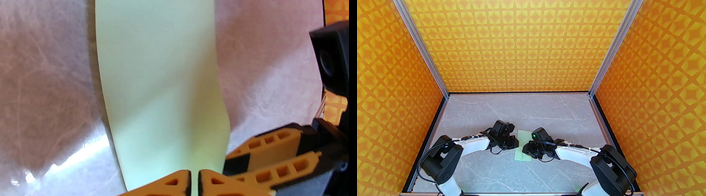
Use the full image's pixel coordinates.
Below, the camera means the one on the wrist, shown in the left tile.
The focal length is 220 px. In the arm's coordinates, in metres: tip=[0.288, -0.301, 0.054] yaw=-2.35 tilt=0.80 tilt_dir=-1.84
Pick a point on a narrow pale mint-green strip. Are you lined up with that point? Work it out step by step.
Narrow pale mint-green strip: pixel (154, 31)
Spot straight below the gripper: (127, 135)
Offset right in the picture ≈ 0.021 m
Offset up in the picture ≈ 0.063 m
Picture right, in the arm's axes = (cos(yaw), sin(yaw)) = (cos(-2.35), sin(-2.35)) = (-0.703, -0.711)
Picture up, in the arm's axes = (-sin(yaw), cos(yaw)) = (0.711, -0.703)
Move = offset right × picture right + offset up × picture up = 0.021 × (-0.703, -0.711) + 0.063 × (0.711, -0.703) = (0.030, -0.059) m
Target = tip + move = (0.288, -0.301) + (0.030, -0.059) = (0.318, -0.360) m
Distance to move = √(0.030² + (-0.059)²) = 0.066 m
Lined up (within 0.02 m)? 0.066 ≥ 0.02, so no
